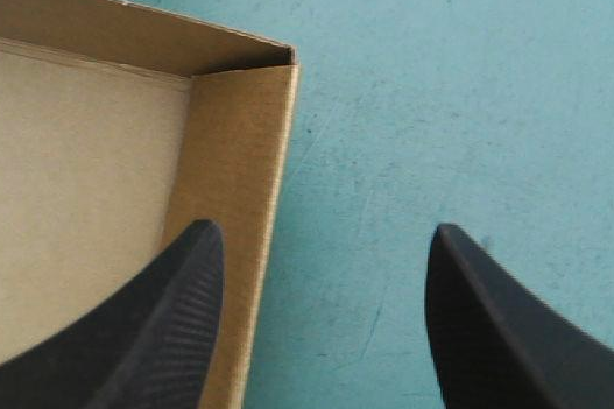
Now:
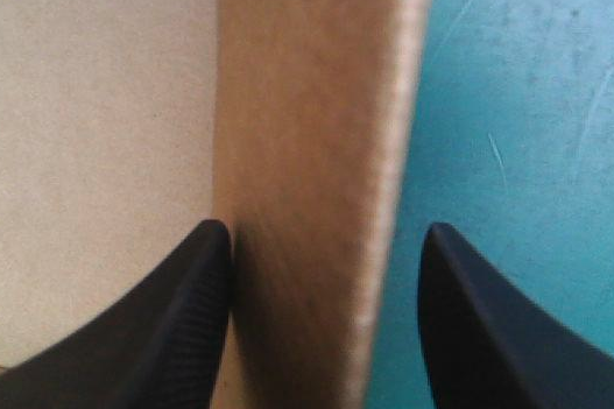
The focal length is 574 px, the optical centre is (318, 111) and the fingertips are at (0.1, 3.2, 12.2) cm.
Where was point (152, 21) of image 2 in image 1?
[142, 153]
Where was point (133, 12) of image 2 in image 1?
[132, 148]
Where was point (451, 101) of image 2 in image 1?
[299, 203]
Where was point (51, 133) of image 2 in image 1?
[65, 216]
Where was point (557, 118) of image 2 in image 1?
[349, 214]
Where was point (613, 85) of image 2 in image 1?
[373, 198]
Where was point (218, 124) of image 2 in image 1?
[170, 211]
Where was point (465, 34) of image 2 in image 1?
[305, 169]
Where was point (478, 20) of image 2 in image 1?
[311, 163]
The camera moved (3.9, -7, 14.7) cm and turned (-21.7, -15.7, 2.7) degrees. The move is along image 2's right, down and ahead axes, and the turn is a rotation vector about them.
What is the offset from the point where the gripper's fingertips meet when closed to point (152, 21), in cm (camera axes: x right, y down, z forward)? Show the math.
In image 1: (142, 153)
Lens distortion: small
Corrected for the turn = (142, 153) rotated by (21.7, 15.7, -2.7) degrees = (299, -64)
Disparity in x = 299 - 152 = 147 px
Pixels from centre = 299 - 318 = -19 px
Depth = (focal length * move right - pixels from centre * move ahead) / disparity = (574 * 3.9 - (-19) * 14.7) / 147 = (2238.6 - (-279.3)) / 147 = 2517.9 / 147 = 17.1 cm
Right of the camera = (x - centre x) * depth / focal length = (152 - 318) * 17.1 / 574 = -4.9 cm
Down from the camera = (y - centre y) * depth / focal length = (21 - 111) * 17.1 / 574 = -2.7 cm
Offset = (right, down, depth) - fingertips = (-4.9, -2.7, 17.1) - (0.1, 3.2, 12.2) = (-5.0, -5.9, 4.9) cm
Is that point where the fingertips would close? no
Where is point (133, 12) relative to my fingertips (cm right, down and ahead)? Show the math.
In image 1: (132, 148)
Lens distortion: small
Corrected for the turn = (132, 148) rotated by (21.7, 15.7, -2.7) degrees = (289, -68)
Disparity in x = 289 - 133 = 156 px
Pixels from centre = 289 - 318 = -29 px
Depth = (focal length * move right - pixels from centre * move ahead) / disparity = (574 * 3.9 - (-29) * 14.7) / 156 = (2238.6 - (-426.3)) / 156 = 2664.9 / 156 = 17.1 cm
Right of the camera = (x - centre x) * depth / focal length = (133 - 318) * 17.1 / 574 = -5.5 cm
Down from the camera = (y - centre y) * depth / focal length = (12 - 111) * 17.1 / 574 = -2.9 cm
Offset = (right, down, depth) - fingertips = (-5.5, -2.9, 17.1) - (0.1, 3.2, 12.2) = (-5.6, -6.1, 4.9) cm
Is that point where the fingertips would close? no
